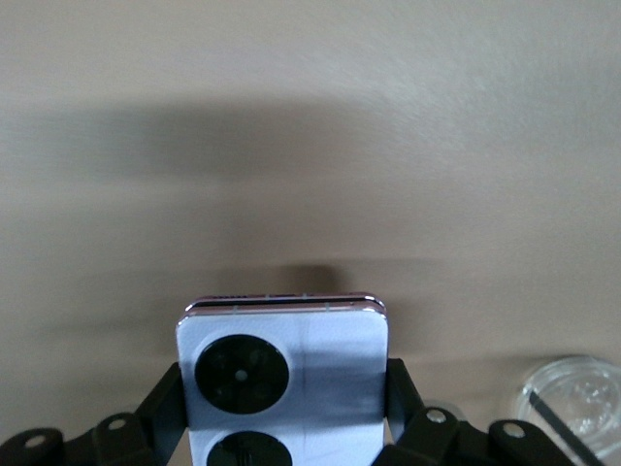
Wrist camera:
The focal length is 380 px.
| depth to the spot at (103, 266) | 175 mm. |
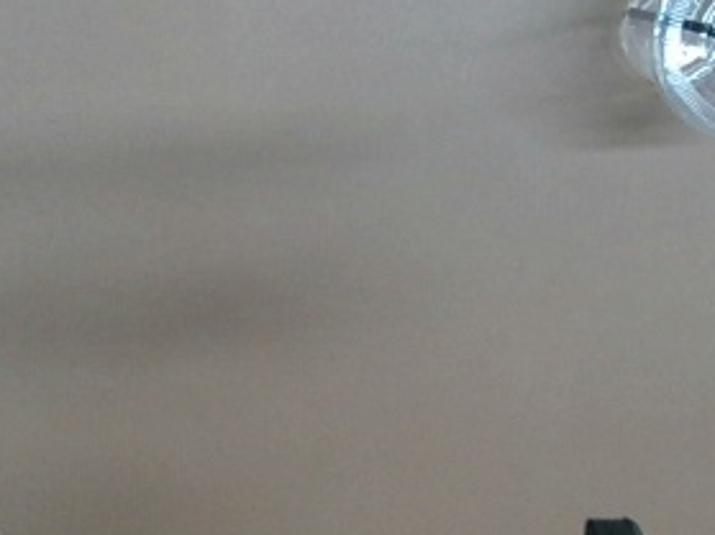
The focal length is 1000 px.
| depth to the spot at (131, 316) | 636 mm. |
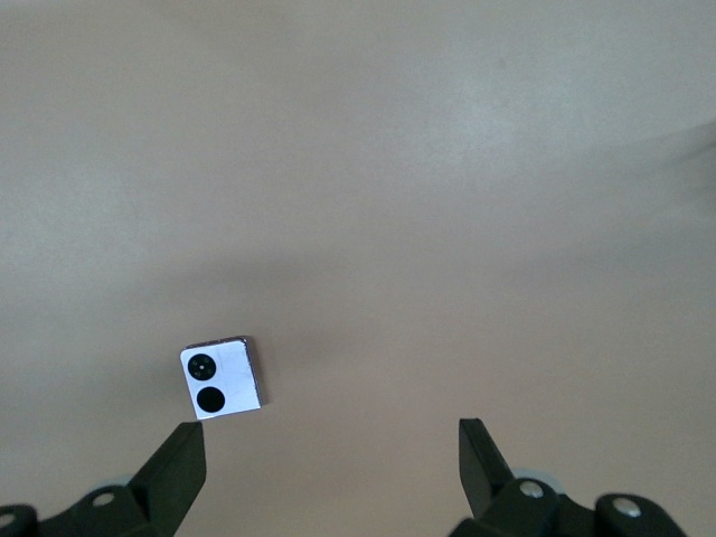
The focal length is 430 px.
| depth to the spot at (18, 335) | 488 mm. |
